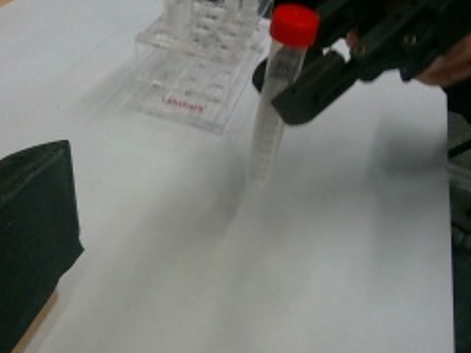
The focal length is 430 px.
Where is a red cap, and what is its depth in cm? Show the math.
Location: (292, 28)
Edge pixels: (270, 25), (318, 25)
Size in pixels = 318 - 270 = 48 px
Actual size ~ 2.1 cm
Depth = focal length * actual size / size in pixels = 430 * 2.1 / 48 = 18.8 cm
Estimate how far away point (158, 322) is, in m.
0.241
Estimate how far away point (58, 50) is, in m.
0.432
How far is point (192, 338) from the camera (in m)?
0.236
